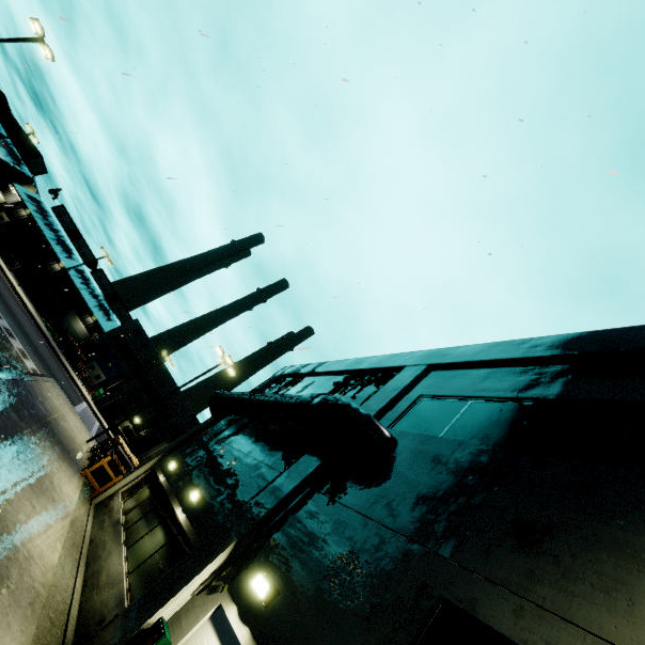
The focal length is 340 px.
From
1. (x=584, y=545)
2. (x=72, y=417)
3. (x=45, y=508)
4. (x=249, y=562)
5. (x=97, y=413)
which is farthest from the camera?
(x=97, y=413)

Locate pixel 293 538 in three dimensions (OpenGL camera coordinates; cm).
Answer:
(-54, -403, -629)

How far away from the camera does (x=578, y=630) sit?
10.4 feet

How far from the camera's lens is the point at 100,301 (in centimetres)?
5526

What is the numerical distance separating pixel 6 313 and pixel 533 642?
31.4 m

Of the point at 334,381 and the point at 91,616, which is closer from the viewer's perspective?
the point at 91,616

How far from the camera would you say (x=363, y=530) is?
564cm

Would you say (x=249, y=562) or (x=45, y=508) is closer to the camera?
(x=249, y=562)

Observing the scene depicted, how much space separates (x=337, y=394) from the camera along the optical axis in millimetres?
12382

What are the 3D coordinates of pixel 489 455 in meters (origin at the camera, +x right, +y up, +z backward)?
(2.88, -2.30, -5.84)

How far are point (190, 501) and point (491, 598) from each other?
28.8 feet

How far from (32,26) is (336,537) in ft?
114

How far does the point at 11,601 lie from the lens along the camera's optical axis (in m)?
5.45

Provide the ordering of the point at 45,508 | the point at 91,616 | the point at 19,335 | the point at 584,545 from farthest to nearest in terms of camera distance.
the point at 19,335 > the point at 45,508 > the point at 91,616 > the point at 584,545

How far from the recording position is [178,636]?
17.8 ft

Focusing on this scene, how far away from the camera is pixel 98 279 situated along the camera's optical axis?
59484mm

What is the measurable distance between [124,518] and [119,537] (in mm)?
1711

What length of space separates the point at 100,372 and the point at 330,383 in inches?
1868

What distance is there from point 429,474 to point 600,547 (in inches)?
105

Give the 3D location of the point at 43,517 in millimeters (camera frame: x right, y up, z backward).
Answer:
(-6992, -4909, -8507)

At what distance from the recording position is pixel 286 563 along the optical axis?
5.79 metres

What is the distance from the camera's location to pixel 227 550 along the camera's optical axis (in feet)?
21.7

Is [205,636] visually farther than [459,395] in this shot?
No
